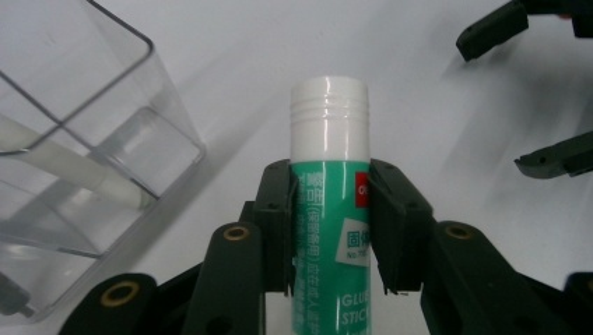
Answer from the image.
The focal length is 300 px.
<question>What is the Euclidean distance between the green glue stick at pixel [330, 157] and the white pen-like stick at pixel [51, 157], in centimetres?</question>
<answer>9.6 cm.</answer>
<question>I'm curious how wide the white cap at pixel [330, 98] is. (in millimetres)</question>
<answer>21 mm.</answer>
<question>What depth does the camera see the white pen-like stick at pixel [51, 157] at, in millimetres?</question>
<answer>103 mm.</answer>
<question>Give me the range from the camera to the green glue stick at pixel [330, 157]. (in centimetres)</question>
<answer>7.8 cm.</answer>
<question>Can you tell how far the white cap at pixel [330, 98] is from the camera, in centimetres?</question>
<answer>8.0 cm.</answer>
